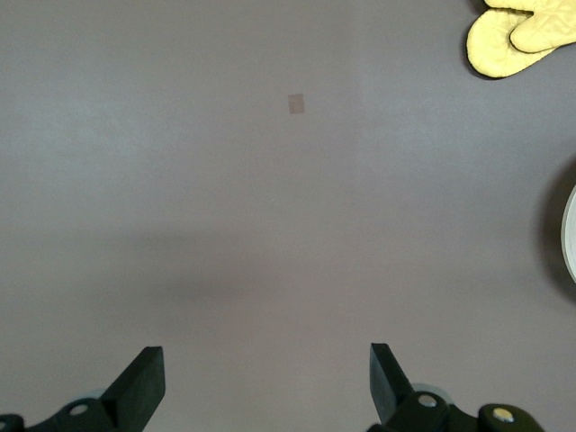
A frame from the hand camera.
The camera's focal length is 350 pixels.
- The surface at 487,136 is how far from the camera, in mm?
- roughly 542 millimetres
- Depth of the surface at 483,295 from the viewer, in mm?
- roughly 579 millimetres
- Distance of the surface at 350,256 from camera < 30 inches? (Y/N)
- Y
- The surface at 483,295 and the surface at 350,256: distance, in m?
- roughly 0.233 metres
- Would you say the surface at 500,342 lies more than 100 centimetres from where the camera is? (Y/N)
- N
